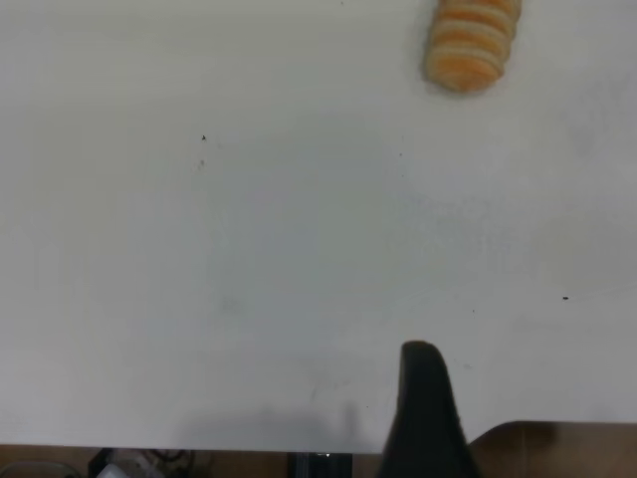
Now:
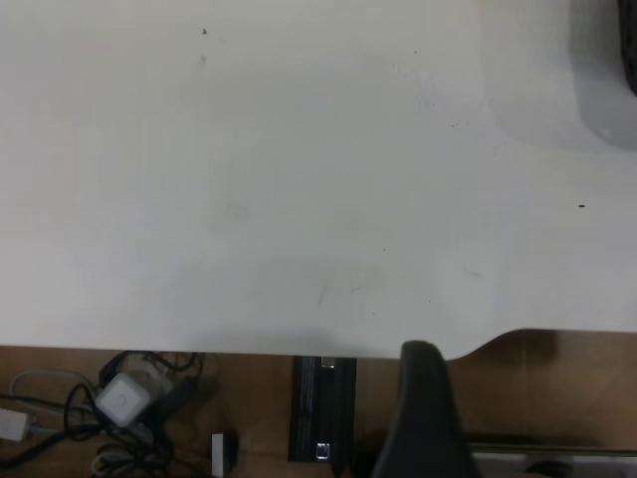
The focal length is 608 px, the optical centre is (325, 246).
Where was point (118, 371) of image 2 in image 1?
[108, 462]
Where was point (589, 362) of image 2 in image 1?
[589, 447]
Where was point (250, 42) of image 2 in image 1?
[246, 146]
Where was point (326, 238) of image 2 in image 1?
[319, 331]
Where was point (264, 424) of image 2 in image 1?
out of view
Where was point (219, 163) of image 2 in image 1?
[216, 260]
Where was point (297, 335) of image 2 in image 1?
[290, 429]
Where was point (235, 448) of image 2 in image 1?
out of view
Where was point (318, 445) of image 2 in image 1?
out of view
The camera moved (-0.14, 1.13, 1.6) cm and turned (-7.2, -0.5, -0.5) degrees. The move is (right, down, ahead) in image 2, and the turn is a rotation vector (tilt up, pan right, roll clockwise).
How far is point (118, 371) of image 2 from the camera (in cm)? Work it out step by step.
In image 1: (108, 462)
Lens distortion: small
Corrected for the turn = (108, 462) rotated by (7.2, 0.5, 0.5) degrees = (120, 377)
Shift in y = 377 - 371 = 6 px, too small to triangulate
Estimated depth: about 117.5 cm
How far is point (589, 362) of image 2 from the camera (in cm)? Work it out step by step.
In image 1: (589, 447)
Lens distortion: small
Corrected for the turn = (589, 447) rotated by (7.2, 0.5, 0.5) degrees = (585, 368)
Shift in y = 368 - 362 = 6 px, too small to triangulate
Estimated depth: about 124.8 cm
